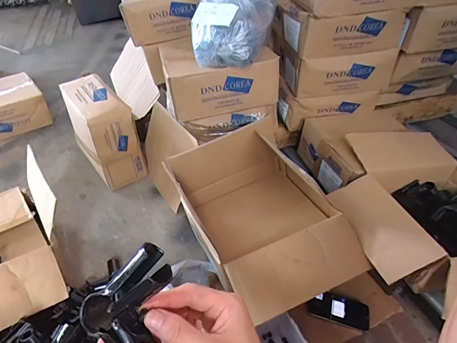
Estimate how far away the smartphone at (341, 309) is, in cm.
78.9
